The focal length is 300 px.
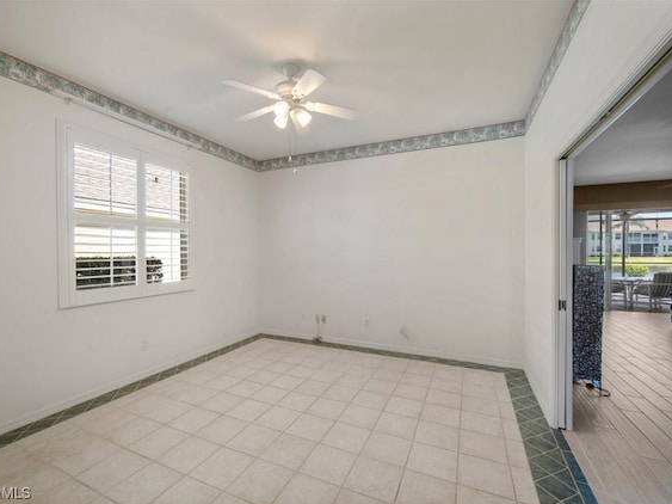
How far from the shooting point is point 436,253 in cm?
396

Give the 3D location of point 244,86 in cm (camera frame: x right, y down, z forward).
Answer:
(-67, -120, 217)

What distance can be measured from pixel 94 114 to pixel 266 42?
1960mm

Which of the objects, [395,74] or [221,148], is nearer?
[395,74]

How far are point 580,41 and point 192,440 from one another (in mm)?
3700

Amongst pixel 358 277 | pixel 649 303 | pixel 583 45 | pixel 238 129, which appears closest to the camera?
pixel 583 45

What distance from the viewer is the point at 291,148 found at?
4.48 m

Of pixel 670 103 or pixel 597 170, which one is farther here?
pixel 597 170

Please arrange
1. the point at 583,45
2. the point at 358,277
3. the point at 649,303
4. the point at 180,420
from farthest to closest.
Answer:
the point at 649,303 > the point at 358,277 > the point at 180,420 > the point at 583,45

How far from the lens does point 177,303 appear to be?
3693 mm

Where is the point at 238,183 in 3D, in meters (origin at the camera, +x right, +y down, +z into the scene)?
(-1.54, -1.08, 4.69)

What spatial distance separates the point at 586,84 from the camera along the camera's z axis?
1.75 m

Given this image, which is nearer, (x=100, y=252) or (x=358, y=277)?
(x=100, y=252)

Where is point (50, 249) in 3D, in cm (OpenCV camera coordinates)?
(-245, -3, 253)

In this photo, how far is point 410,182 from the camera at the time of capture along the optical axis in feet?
13.4

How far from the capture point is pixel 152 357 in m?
3.38

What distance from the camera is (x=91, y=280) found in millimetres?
2812

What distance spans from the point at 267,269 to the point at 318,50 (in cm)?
351

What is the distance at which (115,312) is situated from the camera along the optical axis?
3.01 m

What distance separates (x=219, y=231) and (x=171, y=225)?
2.58 feet

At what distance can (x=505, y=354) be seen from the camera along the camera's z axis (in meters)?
3.66

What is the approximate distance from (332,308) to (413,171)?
2305mm

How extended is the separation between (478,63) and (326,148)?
7.89 feet
